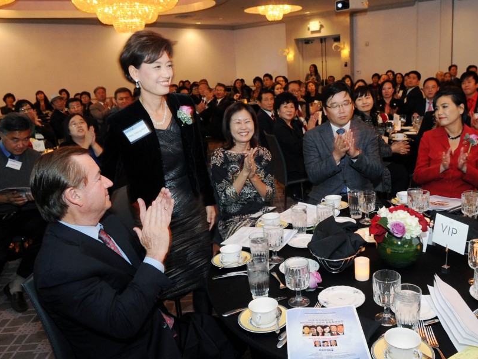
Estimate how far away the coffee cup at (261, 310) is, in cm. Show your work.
Edges: (263, 296), (263, 327)
Physical span ≈ 10.6 cm
Span in pixels = 327 − 296 = 31 px
Focal length ≈ 410 px
Depth = focal length × physical span / span in pixels = 410 × 10.6 / 31 = 140.2 cm
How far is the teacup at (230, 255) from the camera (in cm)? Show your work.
Edges: (219, 254), (241, 254)
Physical span ≈ 9.9 cm
Span in pixels = 241 − 219 = 22 px
Depth = focal length × physical span / span in pixels = 410 × 9.9 / 22 = 184.5 cm
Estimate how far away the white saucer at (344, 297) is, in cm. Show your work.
Edges: (317, 296), (365, 297)
Physical span ≈ 18.0 cm
Span in pixels = √((365 − 317)² + (297 − 296)²) = 48 px
Depth = focal length × physical span / span in pixels = 410 × 18.0 / 48 = 153.8 cm
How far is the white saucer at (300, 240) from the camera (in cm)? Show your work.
Edges: (287, 244), (312, 234)
Physical span ≈ 13.7 cm
Span in pixels = √((312 − 287)² + (244 − 234)²) = 27 px
Depth = focal length × physical span / span in pixels = 410 × 13.7 / 27 = 208.0 cm
